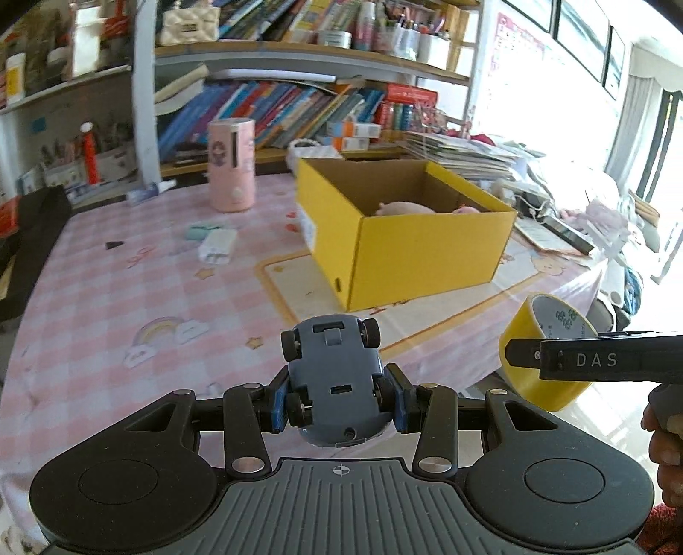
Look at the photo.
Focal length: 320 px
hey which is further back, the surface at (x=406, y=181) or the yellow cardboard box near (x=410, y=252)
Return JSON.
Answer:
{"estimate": "surface at (x=406, y=181)"}
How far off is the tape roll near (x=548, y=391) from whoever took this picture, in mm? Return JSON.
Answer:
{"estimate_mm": 164}
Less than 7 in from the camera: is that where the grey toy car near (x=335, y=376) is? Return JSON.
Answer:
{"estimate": true}
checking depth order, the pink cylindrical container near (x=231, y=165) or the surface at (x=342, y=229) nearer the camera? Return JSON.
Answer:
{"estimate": "surface at (x=342, y=229)"}
